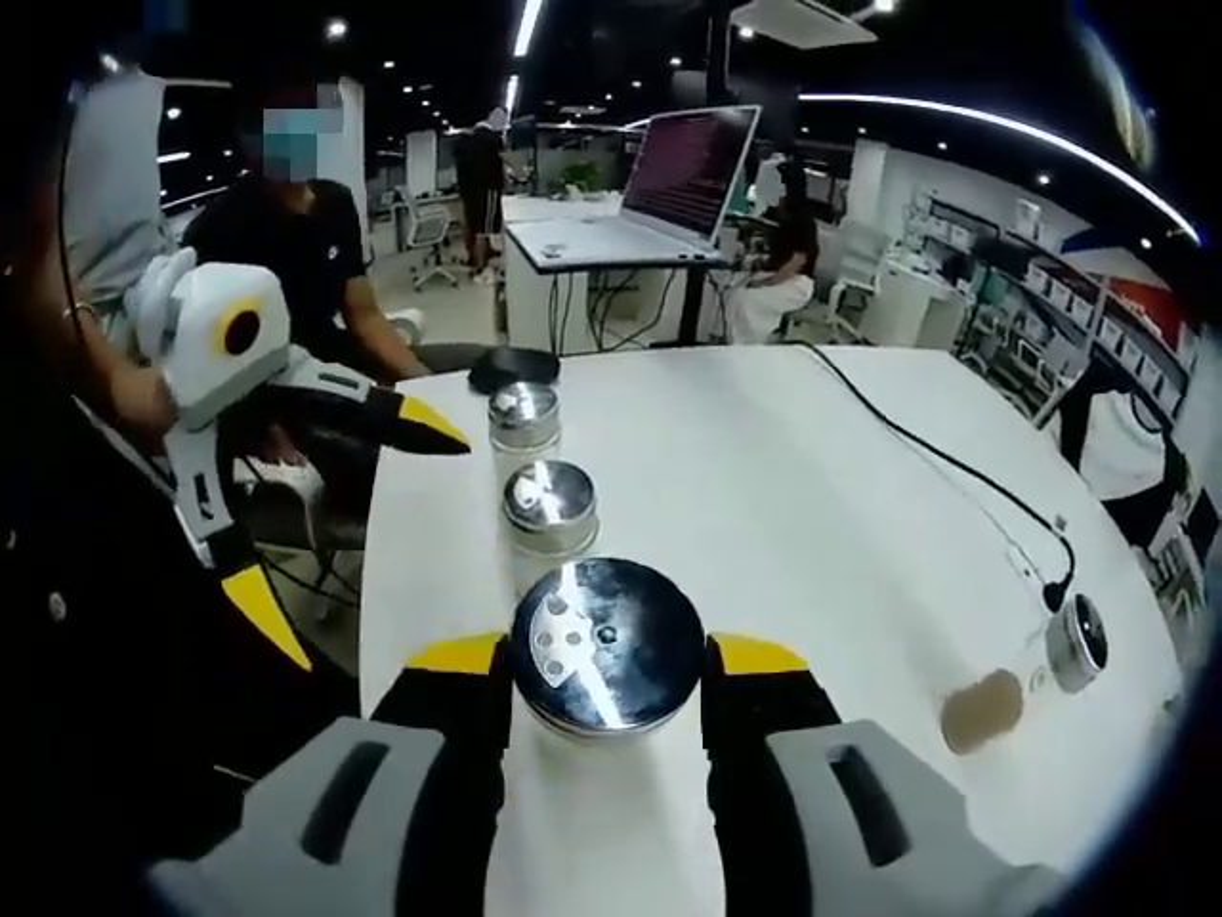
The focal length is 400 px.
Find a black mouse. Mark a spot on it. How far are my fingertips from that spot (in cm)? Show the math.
Where the fingertips would meet: at (639, 621), depth ≈ 12.8 cm
Black mouse: at (503, 367), depth ≈ 41.9 cm
Forward = object depth - fingertip depth = 41.9 - 12.8 = 29.1 cm
Right of the fingertips ≈ -12.3 cm
Down from the fingertips ≈ -15.3 cm
Total distance = √(forward² + right² + down²) = √(29.1² + (-12.3)² + (-15.3)²) = 35.1 cm
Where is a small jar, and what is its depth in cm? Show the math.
Position in the image: (548, 505)
Edge pixels: (508, 532), (596, 517)
Apparent span = √((596 - 508)² + (532 - 517)²) = 89 px
Actual span ≈ 4.2 cm
Depth = focal length · actual span / apparent span = 400 · 4.2 / 89 = 18.9 cm
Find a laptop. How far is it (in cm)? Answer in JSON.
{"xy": [694, 151], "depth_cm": 49.8}
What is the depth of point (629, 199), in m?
0.697
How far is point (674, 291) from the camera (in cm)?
183.4
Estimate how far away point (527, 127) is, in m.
2.909
